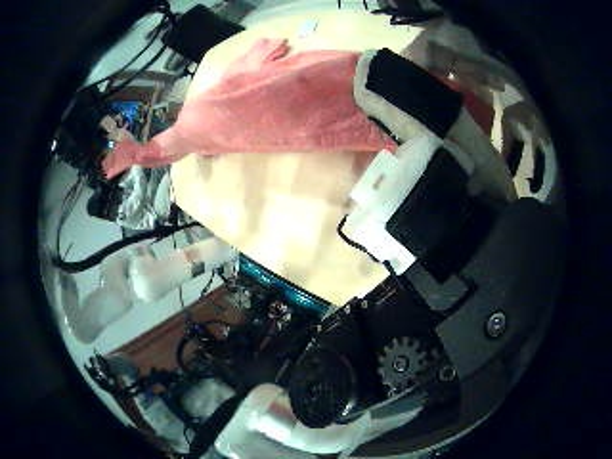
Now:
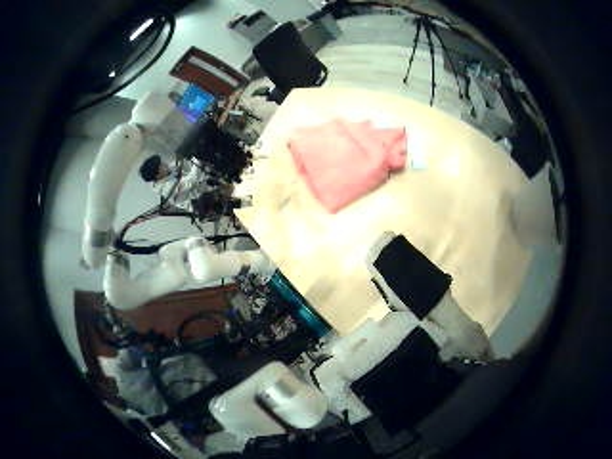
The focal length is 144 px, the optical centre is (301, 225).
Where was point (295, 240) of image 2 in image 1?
[242, 205]
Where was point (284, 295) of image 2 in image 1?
[262, 281]
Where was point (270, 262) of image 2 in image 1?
[229, 248]
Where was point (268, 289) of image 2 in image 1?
[244, 279]
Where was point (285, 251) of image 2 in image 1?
[237, 225]
